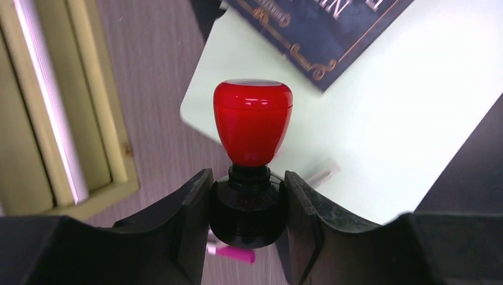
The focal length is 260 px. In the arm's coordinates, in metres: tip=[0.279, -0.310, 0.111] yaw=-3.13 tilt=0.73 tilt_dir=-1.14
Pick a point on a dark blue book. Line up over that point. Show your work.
Dark blue book: pixel (320, 31)
Going straight down, the gripper lands at: (245, 174)
Error right in the image: about 0.031 m
Error up in the image: about 0.090 m
Image right, in the arm's axes = (cos(yaw), sin(yaw)) = (cos(-3.13), sin(-3.13)) = (-1.000, -0.012)
Image up, in the arm's axes = (-sin(yaw), cos(yaw)) = (0.012, -1.000)
Move = error right * image right + error up * image up = 0.031 * (-1.000, -0.012) + 0.090 * (0.012, -1.000) = (-0.030, -0.090) m
New position = tip + move = (0.279, -0.310) + (-0.030, -0.090) = (0.249, -0.400) m
Length of the move = sqrt((-0.030)^2 + (-0.090)^2) = 0.095 m
Lined up to begin with (within 0.02 m)? 0.095 >= 0.02, so no
